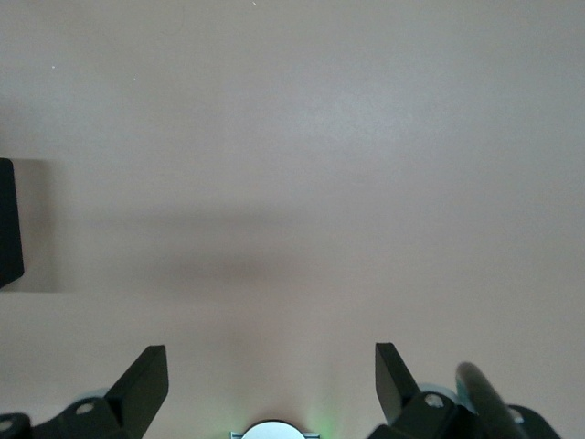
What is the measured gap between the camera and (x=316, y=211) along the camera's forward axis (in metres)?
0.651

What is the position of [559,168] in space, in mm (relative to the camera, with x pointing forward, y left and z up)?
(635, -480, 95)

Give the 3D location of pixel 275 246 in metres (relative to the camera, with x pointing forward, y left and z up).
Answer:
(0.662, 0.036, -0.048)

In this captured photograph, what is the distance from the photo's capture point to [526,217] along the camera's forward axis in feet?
2.133

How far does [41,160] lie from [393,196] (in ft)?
2.112

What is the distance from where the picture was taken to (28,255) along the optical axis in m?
0.668

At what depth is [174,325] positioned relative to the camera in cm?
69.1

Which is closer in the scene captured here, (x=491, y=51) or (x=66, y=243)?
(x=491, y=51)

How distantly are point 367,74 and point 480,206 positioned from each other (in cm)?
31.4

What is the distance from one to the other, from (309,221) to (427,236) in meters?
0.222

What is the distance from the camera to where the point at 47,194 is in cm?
64.8

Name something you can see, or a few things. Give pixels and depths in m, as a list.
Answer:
- box (7, 219): 0.620 m

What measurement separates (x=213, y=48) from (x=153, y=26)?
108 mm

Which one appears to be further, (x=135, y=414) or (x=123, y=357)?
(x=123, y=357)

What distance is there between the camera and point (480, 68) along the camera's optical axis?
0.606 meters

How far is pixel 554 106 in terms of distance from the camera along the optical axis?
24.25 inches

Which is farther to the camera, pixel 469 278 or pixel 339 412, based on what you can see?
pixel 339 412

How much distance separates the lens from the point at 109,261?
0.670 meters
